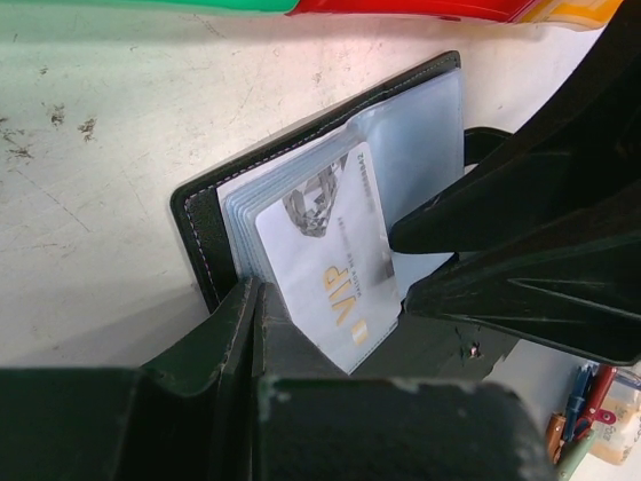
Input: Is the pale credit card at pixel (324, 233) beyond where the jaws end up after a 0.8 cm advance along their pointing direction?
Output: yes
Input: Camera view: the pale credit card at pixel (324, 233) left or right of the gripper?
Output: right
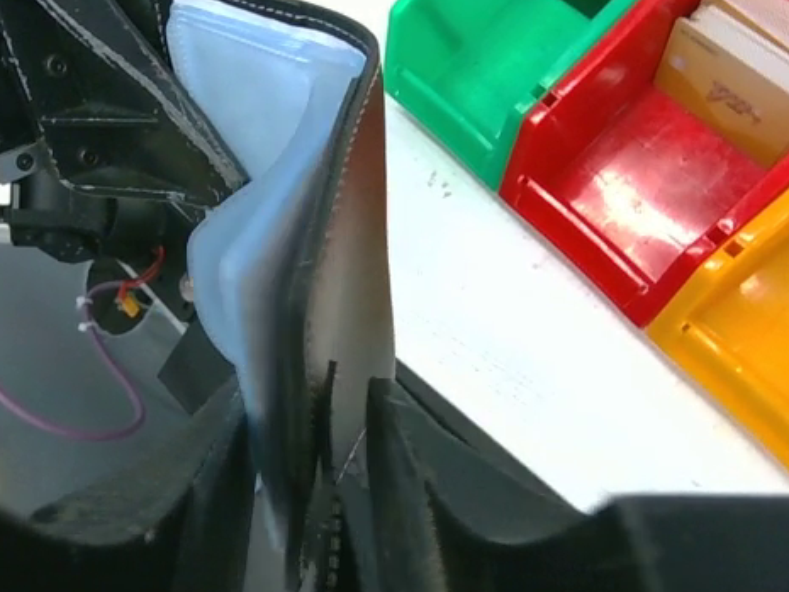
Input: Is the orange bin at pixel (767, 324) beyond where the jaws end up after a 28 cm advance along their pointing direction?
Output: no
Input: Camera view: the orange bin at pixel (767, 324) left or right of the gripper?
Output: right
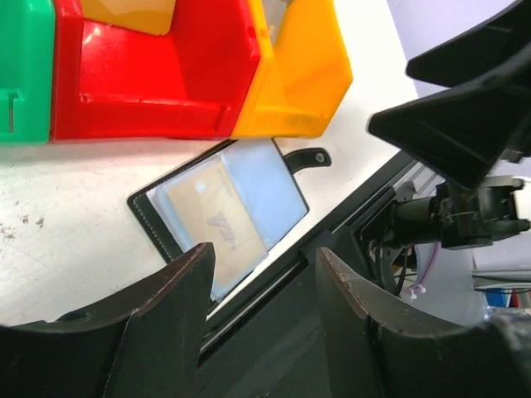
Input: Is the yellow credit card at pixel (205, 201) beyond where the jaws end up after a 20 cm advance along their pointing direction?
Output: no
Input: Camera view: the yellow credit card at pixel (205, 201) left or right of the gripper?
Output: left
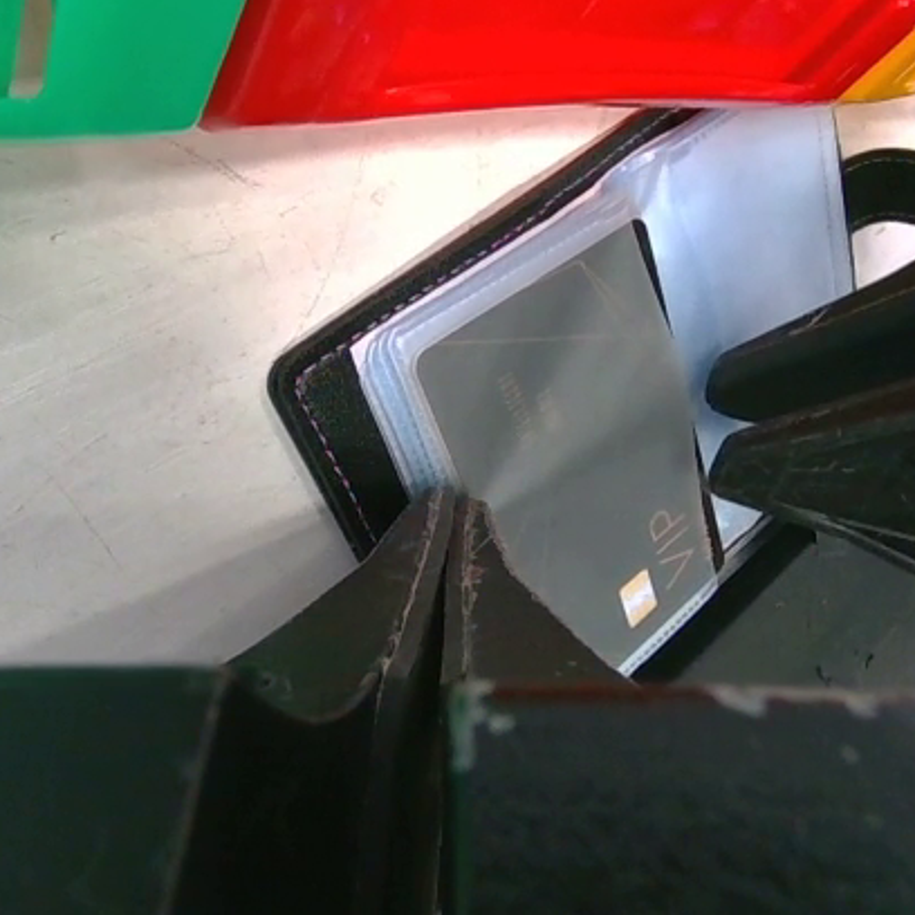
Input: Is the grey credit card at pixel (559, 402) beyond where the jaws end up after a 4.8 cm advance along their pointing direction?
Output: no
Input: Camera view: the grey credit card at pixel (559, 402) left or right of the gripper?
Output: right
